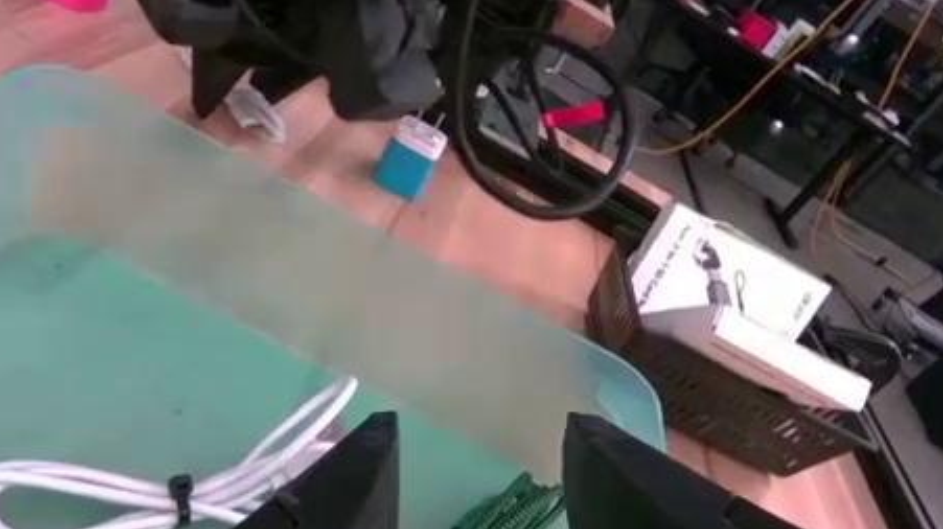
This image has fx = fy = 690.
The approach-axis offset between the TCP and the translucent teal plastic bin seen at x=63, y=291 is 14.7 cm.
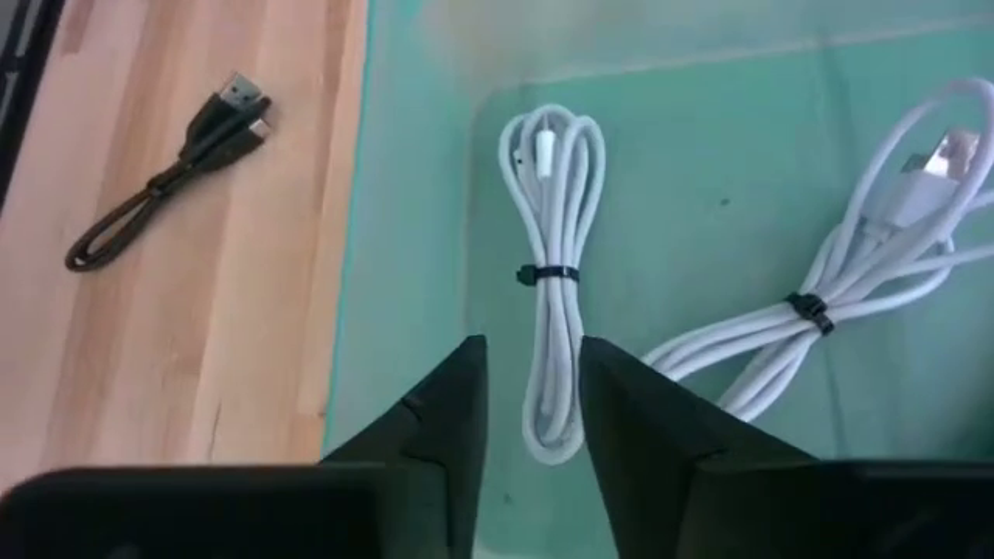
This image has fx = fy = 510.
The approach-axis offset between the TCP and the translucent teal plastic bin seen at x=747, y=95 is 8.7 cm.
